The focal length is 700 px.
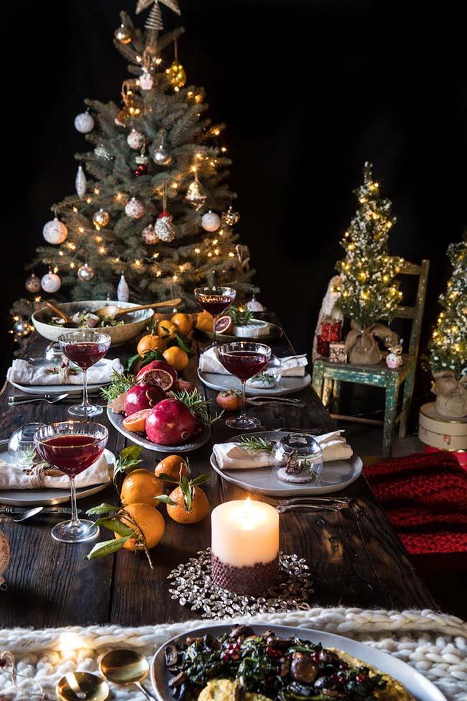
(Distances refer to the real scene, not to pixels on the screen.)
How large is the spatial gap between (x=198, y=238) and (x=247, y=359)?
2407mm

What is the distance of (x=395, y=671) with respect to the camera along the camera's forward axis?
796 millimetres

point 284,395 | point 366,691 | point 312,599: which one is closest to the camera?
point 366,691

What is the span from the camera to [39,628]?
0.92 metres

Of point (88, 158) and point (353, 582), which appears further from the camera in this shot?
point (88, 158)

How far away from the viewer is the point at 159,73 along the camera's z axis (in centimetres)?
378

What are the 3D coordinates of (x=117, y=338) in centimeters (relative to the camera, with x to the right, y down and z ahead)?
(-40, -4, 241)

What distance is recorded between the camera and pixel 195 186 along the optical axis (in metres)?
3.70

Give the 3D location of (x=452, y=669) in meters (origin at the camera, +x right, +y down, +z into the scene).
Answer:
(0.26, 0.38, 0.84)

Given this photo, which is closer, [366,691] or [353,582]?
[366,691]

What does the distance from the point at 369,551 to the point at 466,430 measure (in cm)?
262

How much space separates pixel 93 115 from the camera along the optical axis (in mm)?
4043

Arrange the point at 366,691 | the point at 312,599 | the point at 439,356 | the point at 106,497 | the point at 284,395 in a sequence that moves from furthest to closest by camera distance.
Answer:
the point at 439,356
the point at 284,395
the point at 106,497
the point at 312,599
the point at 366,691

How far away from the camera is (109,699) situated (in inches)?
31.2

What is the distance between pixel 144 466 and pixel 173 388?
39cm

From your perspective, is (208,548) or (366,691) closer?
(366,691)

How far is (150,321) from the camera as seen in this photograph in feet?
8.55

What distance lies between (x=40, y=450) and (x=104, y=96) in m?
3.44

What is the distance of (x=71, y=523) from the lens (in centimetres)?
118

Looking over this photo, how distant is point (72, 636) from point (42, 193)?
3660mm

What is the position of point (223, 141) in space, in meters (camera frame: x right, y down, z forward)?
(-0.06, -1.24, 4.18)

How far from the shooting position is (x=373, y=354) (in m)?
3.73

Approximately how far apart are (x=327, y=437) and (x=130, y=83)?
2974 mm
